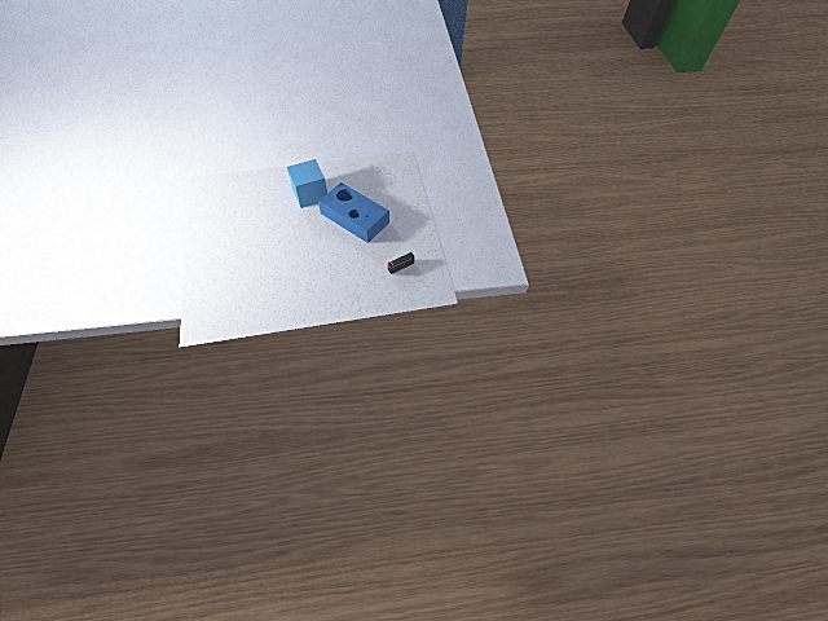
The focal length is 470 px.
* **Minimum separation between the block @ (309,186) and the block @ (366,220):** 0.012 metres
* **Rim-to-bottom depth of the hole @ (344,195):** 0.028 metres
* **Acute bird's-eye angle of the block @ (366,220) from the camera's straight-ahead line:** 55 degrees
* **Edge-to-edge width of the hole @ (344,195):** 0.033 metres
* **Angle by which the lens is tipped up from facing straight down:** 32 degrees
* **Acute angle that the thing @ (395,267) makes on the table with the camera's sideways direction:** 31 degrees
